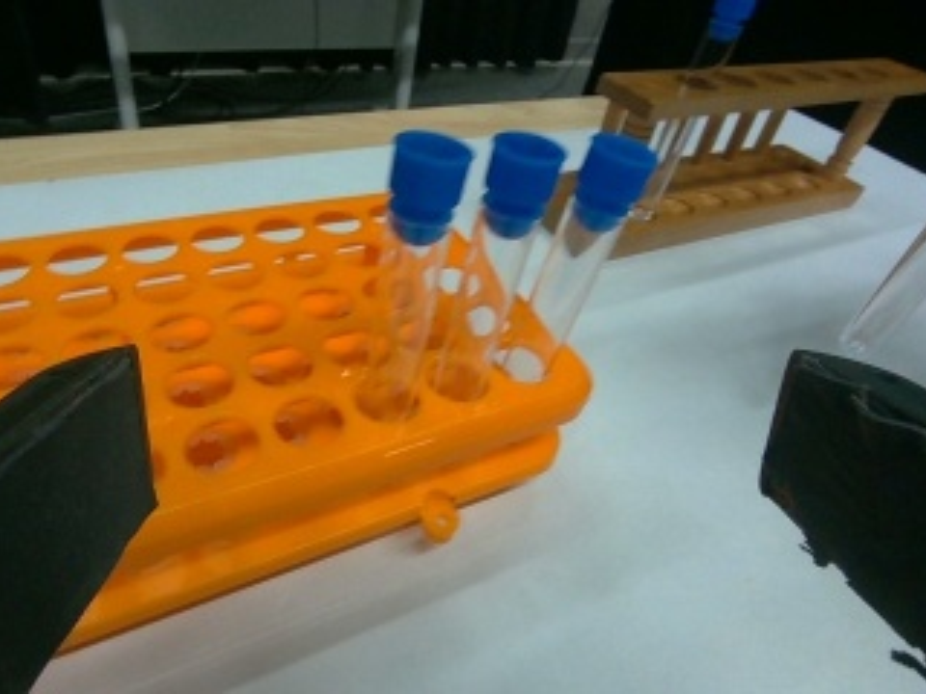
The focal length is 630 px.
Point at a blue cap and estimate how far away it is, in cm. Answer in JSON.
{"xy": [432, 157], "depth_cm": 12.1}
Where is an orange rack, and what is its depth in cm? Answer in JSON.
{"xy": [232, 290], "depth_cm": 19.9}
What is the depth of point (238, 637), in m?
0.17
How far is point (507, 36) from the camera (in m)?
2.41
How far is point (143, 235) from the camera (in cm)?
21.5
